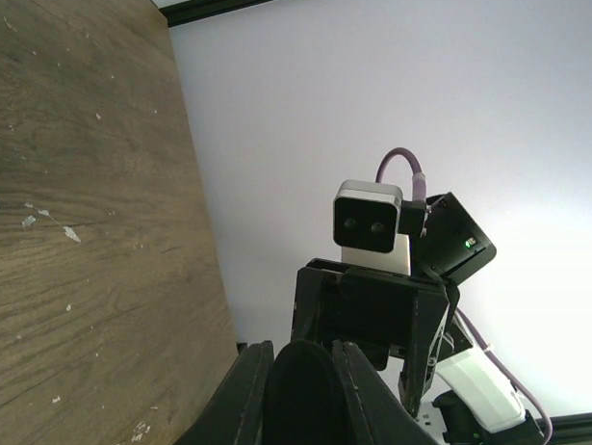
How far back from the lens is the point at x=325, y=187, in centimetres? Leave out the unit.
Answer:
80.6
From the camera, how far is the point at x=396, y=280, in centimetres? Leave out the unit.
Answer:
25.5
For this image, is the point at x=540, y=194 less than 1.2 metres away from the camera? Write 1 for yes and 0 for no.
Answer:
1
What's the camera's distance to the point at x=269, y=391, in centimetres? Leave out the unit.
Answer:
6.9
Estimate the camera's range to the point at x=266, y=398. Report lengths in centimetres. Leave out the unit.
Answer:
6.7
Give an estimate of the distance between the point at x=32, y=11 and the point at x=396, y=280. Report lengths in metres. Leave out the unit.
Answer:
0.437
